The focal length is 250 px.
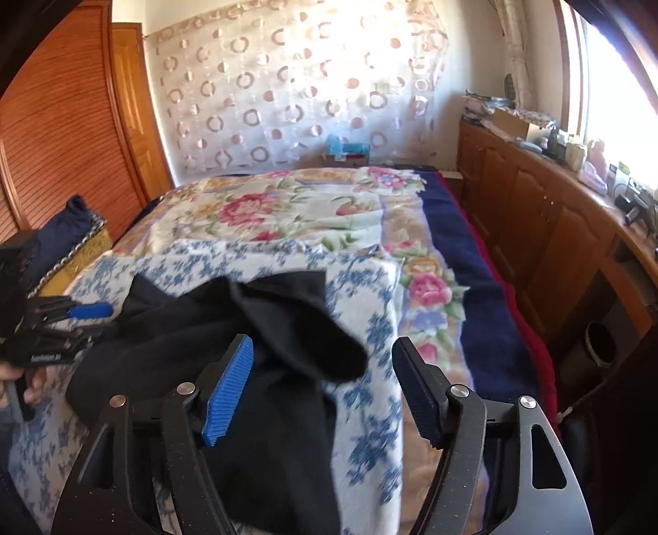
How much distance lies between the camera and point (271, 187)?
3.693 ft

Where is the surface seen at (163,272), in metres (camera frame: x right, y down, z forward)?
(-0.216, -0.001, 0.294)

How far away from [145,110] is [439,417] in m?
2.42

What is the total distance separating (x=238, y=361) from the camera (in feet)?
0.31

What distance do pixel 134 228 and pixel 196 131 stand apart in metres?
1.21

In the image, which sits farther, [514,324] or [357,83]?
[357,83]

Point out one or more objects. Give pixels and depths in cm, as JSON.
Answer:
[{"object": "bed", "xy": [473, 288], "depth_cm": 55.6}]

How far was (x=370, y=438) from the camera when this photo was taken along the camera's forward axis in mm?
139

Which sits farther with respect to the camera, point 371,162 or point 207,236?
point 371,162

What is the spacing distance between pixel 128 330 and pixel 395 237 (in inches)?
28.37

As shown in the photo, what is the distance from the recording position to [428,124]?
1508 millimetres

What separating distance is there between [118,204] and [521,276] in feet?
6.72

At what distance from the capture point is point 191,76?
1.32 m

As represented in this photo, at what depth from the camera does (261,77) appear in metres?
1.38

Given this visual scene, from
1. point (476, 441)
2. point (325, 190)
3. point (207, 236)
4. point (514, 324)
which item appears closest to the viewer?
point (476, 441)

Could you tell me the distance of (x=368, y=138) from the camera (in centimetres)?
165.4

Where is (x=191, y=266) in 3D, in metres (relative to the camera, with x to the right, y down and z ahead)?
(-0.170, -0.009, 0.298)

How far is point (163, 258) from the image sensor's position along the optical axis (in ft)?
1.05
